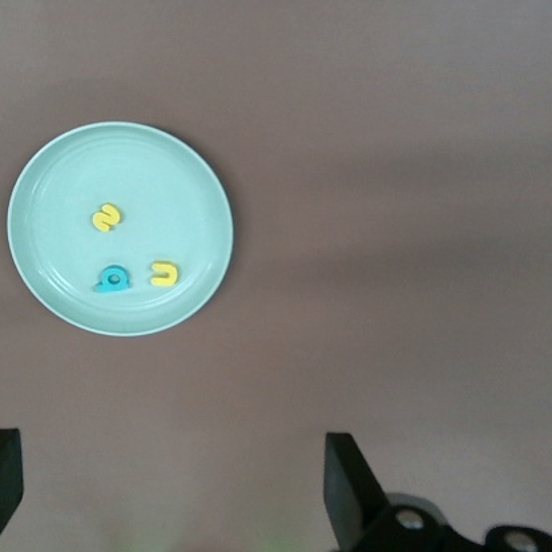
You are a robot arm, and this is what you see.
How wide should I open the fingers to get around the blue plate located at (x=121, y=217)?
The blue plate located at (x=121, y=217): about 20cm.
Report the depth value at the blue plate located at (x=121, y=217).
Maybe 47cm.
